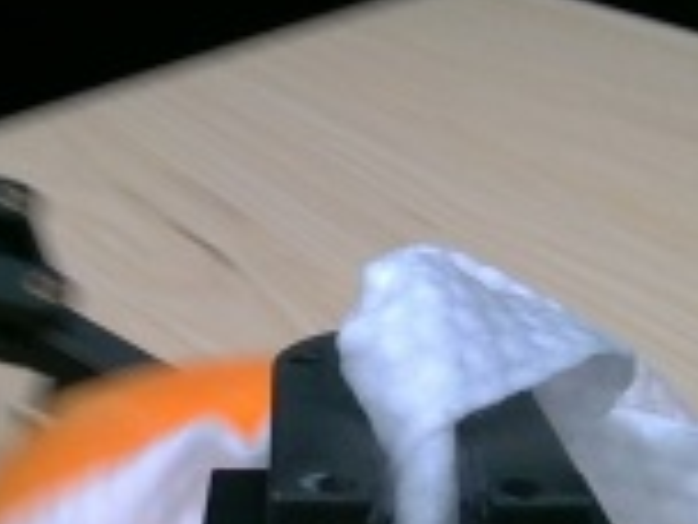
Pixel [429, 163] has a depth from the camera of 46.9 centimetres.
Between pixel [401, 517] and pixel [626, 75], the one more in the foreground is pixel [401, 517].
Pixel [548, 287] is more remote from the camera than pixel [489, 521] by 30.5 centimetres.
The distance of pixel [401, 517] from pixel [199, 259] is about 32.9 centimetres.
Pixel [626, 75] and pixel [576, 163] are 10.6 centimetres apart.
